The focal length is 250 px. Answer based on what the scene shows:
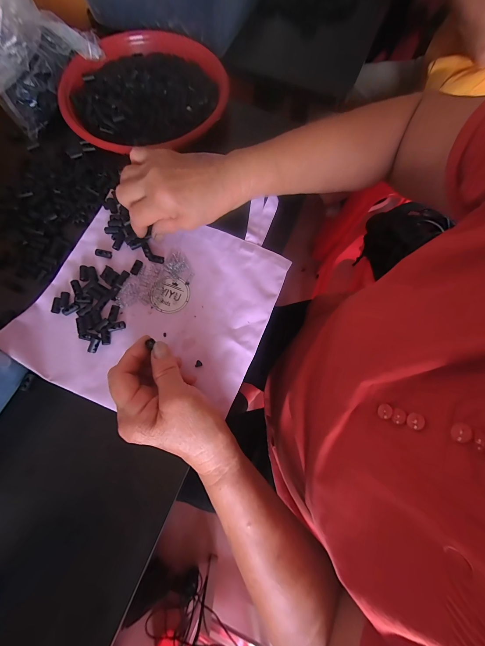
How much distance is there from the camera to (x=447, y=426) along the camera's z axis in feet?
0.542

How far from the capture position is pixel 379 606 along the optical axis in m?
0.157

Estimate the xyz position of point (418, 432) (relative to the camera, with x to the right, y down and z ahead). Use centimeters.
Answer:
(12.5, 7.8, 17.8)

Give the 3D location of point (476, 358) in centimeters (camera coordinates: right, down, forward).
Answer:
(14.8, 2.2, 15.7)

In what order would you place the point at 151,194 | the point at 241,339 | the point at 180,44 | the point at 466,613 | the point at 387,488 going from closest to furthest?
the point at 466,613 → the point at 387,488 → the point at 151,194 → the point at 241,339 → the point at 180,44

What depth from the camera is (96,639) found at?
324 mm

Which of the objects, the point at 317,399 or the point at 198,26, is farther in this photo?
the point at 198,26

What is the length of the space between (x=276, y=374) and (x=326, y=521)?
0.834ft

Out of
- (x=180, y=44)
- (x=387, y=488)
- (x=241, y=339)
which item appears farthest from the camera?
(x=180, y=44)

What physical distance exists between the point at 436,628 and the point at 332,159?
377 mm

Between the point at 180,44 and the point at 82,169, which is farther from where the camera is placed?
the point at 180,44

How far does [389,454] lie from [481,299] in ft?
0.416

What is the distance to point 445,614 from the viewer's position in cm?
13.0

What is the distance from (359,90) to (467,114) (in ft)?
2.195

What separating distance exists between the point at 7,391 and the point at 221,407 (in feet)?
0.736

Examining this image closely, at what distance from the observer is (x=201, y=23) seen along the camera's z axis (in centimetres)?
41.5

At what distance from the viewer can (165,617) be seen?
2.616 ft

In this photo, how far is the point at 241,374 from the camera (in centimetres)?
28.5

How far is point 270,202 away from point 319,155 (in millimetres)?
81

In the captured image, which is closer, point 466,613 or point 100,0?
point 466,613

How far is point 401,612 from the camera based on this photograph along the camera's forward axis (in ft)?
0.476

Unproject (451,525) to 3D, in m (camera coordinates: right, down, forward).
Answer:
(0.117, 0.113, 0.140)

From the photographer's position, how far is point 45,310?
291mm
